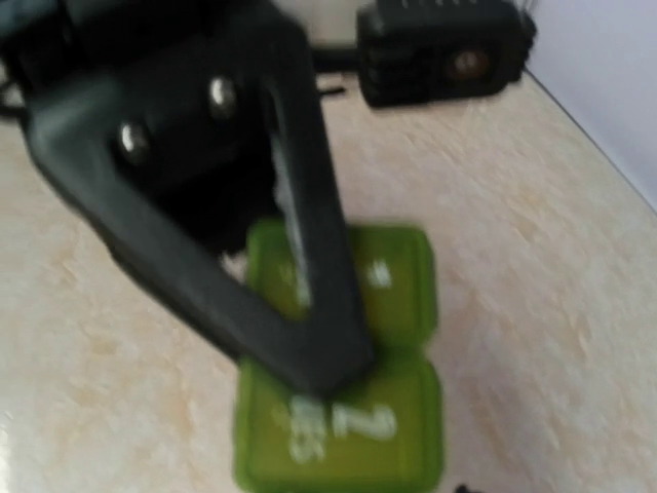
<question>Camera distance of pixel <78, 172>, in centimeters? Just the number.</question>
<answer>9.7</answer>
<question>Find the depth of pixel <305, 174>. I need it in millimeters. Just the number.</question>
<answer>104</answer>
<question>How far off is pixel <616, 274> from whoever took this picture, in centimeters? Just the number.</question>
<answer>44.9</answer>
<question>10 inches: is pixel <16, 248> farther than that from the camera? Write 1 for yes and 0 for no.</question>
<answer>1</answer>
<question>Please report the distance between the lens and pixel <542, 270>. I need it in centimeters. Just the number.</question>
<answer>43.5</answer>
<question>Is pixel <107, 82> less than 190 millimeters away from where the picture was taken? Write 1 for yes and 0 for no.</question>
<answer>1</answer>
